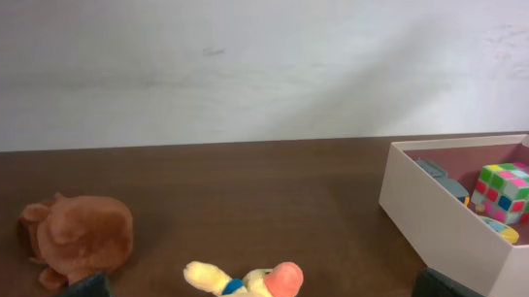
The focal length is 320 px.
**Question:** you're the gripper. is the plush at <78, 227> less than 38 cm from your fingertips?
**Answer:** Yes.

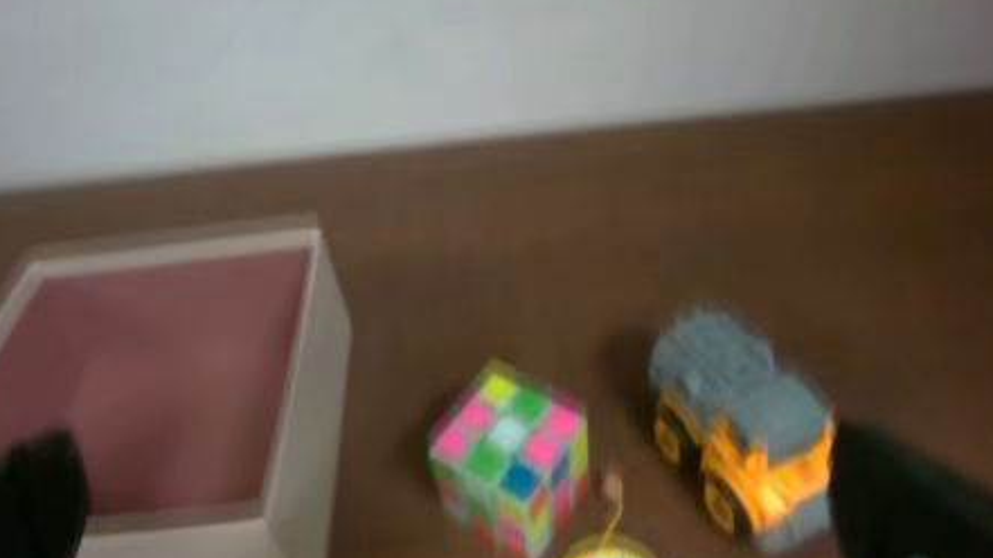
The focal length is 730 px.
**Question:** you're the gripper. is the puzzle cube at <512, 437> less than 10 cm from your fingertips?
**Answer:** No.

